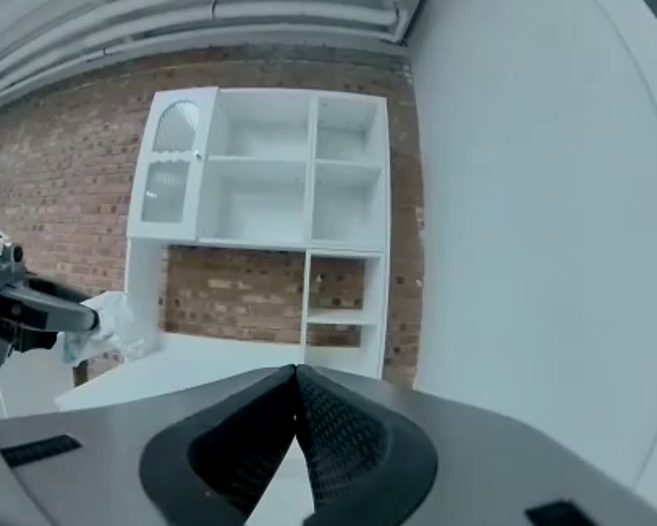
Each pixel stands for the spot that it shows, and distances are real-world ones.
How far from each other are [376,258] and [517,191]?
0.518 meters

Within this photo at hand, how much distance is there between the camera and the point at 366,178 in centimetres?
99.6

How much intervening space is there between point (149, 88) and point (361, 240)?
1.548 meters

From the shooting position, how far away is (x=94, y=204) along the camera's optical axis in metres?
1.001

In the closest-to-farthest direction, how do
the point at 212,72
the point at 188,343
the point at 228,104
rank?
1. the point at 228,104
2. the point at 188,343
3. the point at 212,72

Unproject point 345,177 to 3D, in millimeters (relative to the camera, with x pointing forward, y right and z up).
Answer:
(986, 75, 356)

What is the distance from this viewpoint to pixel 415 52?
1.170m

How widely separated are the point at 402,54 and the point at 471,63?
757mm

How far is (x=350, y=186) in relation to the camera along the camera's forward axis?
3.601 ft

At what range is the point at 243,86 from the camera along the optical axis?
1.119m

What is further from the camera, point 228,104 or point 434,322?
point 434,322

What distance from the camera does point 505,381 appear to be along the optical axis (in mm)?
629

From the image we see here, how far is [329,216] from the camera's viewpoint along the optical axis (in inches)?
43.11

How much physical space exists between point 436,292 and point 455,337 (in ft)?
0.781

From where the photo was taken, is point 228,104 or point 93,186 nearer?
point 228,104

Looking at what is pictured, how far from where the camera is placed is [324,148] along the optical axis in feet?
3.612

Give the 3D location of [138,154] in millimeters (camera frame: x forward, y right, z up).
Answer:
(1040, -1038, 598)

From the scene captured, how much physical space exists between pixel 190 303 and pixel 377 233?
3.038 ft

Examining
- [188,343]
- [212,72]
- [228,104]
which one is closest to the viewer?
[228,104]

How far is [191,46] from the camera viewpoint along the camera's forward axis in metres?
1.077

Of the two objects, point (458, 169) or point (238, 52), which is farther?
point (238, 52)

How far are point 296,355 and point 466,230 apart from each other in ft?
2.818

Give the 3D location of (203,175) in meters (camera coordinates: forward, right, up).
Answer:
(0.797, -0.458, 0.323)
